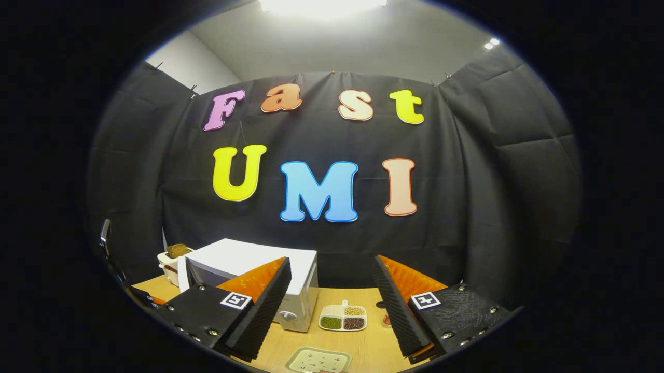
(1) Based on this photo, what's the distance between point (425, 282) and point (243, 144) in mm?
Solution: 868
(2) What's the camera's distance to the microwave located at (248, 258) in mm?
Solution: 429
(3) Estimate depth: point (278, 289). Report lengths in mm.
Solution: 98
